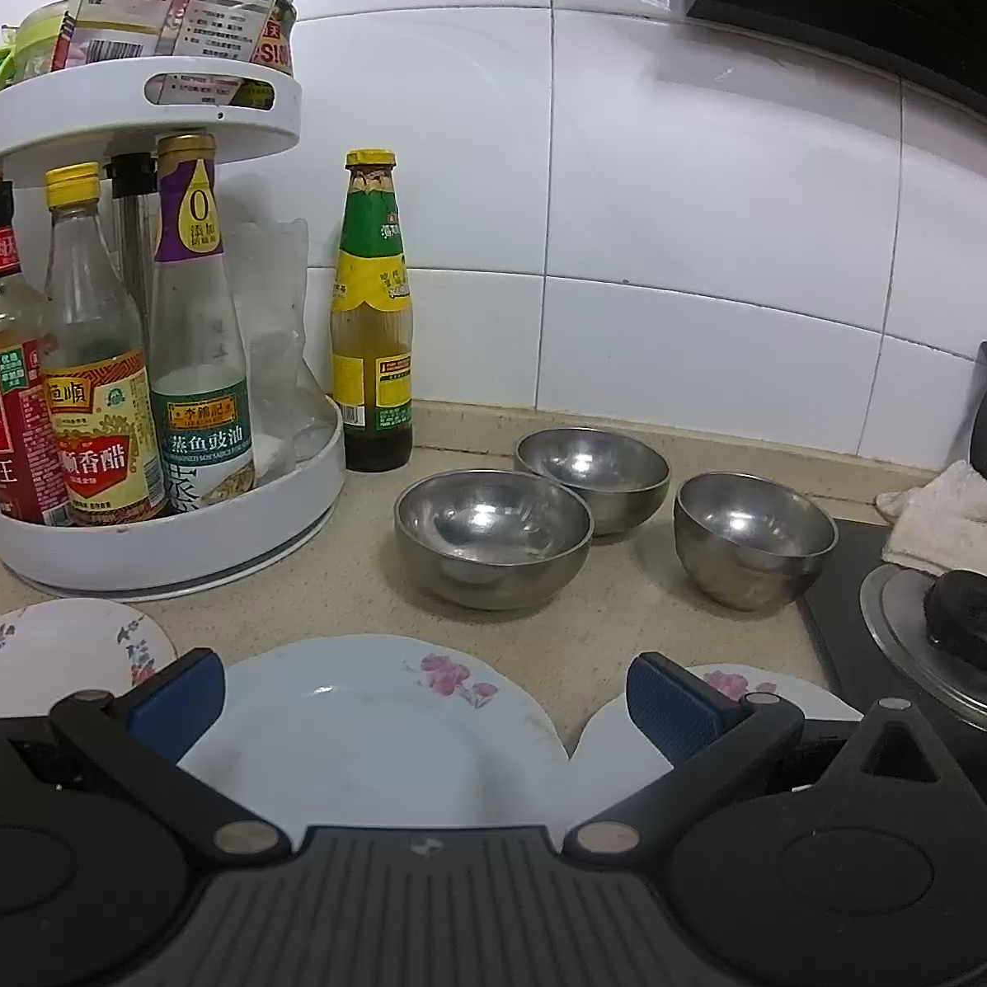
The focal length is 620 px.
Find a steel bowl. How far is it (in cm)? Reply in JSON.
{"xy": [486, 538], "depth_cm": 38.5}
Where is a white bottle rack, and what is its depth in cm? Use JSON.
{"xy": [82, 113], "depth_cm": 23.5}
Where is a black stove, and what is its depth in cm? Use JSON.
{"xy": [857, 671], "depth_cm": 29.1}
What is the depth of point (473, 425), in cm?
55.9
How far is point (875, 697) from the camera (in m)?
0.269
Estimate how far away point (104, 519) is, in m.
0.330
